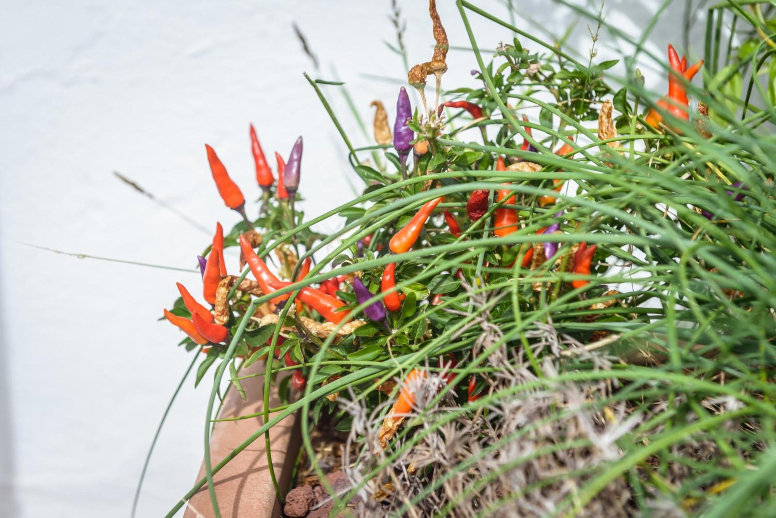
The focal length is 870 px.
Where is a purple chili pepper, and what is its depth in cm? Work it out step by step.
Pixel: (402, 128)
Opposite edges: (402, 86), (402, 177)
Span in the image = 177 - 86 = 91 px
Physical span: about 4.8 cm
Distance = focal length * physical span / span in the image = 870 * 4.8 / 91 = 45.9 cm
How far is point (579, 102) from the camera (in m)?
0.509
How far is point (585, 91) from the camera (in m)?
0.492
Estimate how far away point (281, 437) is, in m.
0.516
